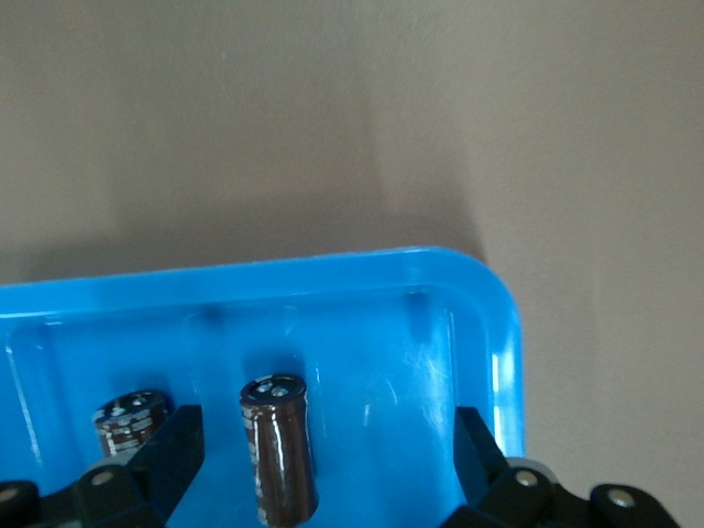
With the gripper heading straight on, would it pass within 5 cm of the dark brown capacitor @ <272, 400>? Format: JSON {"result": true}
Horizontally in the frame, is the hand to the right or left of the tray @ <399, 336>? Format: JSON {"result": "left"}
Which vertical image direction gets the gripper out of the way of the tray @ <399, 336>? Format: JSON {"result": "down"}
